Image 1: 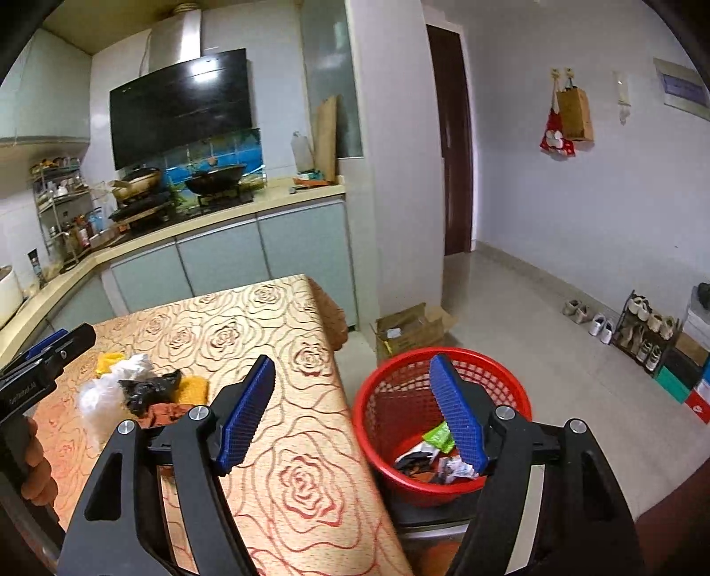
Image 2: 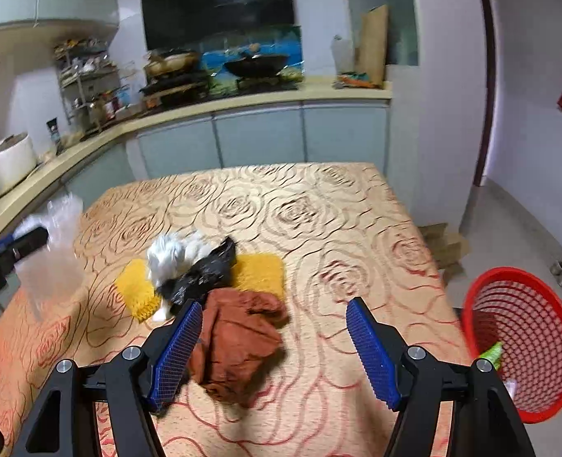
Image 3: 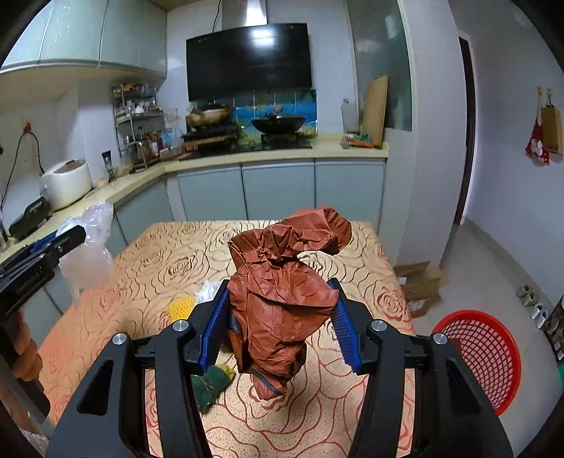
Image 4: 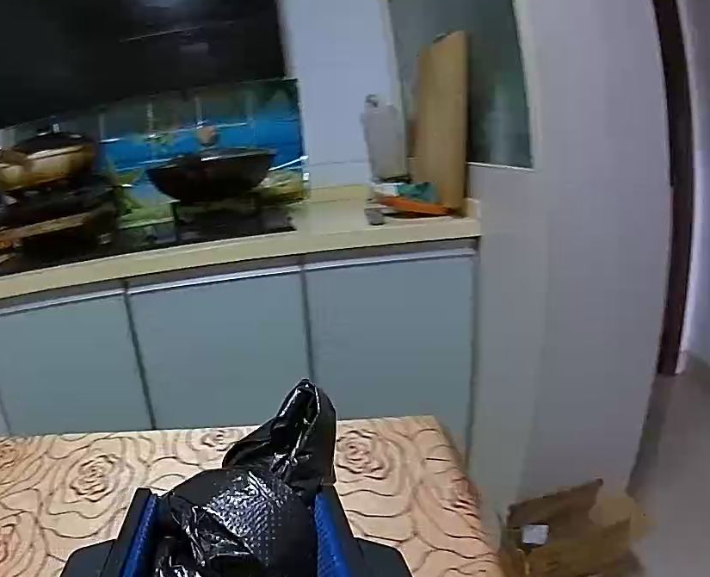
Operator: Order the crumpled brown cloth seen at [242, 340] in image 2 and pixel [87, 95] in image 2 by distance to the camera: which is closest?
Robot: the crumpled brown cloth seen at [242, 340] in image 2
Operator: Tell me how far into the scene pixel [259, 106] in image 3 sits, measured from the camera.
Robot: approximately 135.6 cm
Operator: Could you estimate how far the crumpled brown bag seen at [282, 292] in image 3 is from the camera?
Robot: approximately 9.5 cm
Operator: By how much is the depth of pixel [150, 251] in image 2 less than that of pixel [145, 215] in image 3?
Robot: 68.5 cm
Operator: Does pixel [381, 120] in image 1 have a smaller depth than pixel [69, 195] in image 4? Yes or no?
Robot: yes
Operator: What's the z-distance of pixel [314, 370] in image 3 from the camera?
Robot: approximately 22.0 cm
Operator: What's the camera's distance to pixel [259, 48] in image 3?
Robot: approximately 104.3 cm
